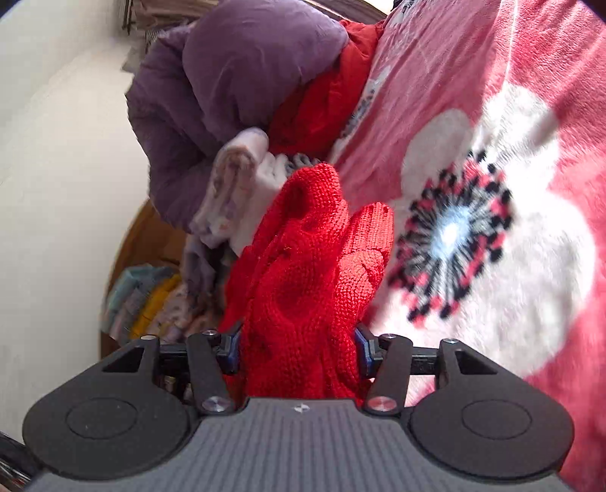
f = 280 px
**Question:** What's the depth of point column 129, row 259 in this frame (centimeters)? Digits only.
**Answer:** 123.0

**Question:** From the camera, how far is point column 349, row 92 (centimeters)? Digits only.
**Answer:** 53.1

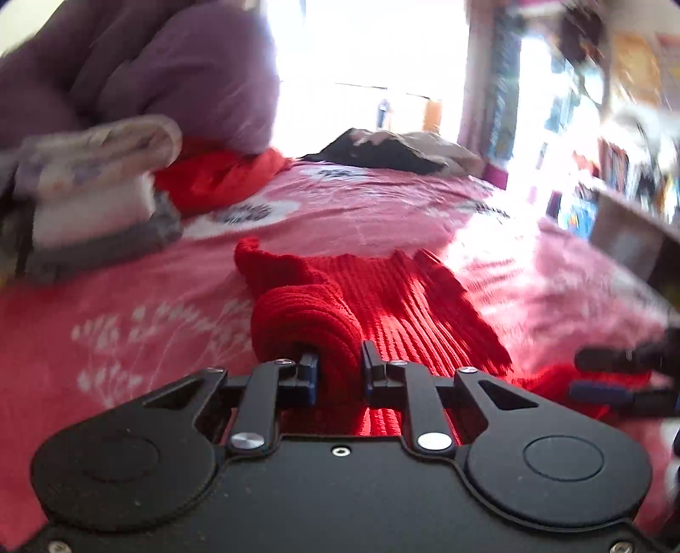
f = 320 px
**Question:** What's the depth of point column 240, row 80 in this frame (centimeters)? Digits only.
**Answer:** 50.9

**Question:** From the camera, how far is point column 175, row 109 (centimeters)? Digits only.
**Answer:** 47.2

